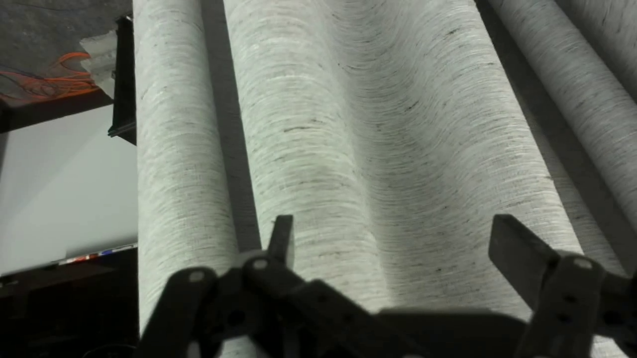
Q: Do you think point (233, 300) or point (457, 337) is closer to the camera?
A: Point (457, 337)
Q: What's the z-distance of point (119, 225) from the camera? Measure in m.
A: 1.81 meters
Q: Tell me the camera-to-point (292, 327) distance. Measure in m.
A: 0.10 meters
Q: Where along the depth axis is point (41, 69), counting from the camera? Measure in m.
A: 1.99 meters
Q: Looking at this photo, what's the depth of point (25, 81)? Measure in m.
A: 2.05 meters
